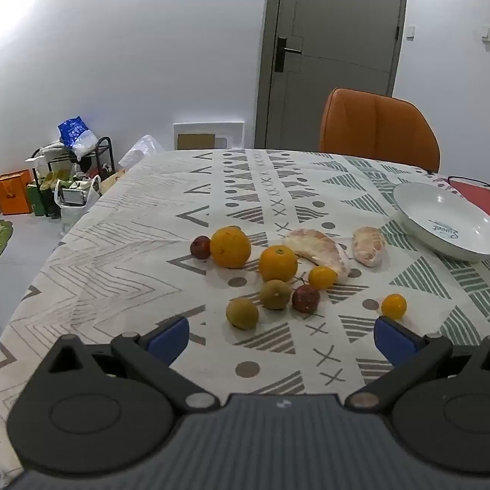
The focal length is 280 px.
Prompt: Where is the large orange at pixel (230, 244) relative to the plate at pixel (454, 227) in the image, left or right?
1: right
2: left
Response: 2

Prompt: In this wrist-camera shot, is the plate at pixel (454, 227) to the right or the left of the dark red fruit at pixel (201, 245)?
1: left
2: right
Response: 2

Prompt: To put the green-yellow fruit at pixel (242, 313) where the plate at pixel (454, 227) is, should it go right or left in the photo?
1: left
2: right
Response: 2

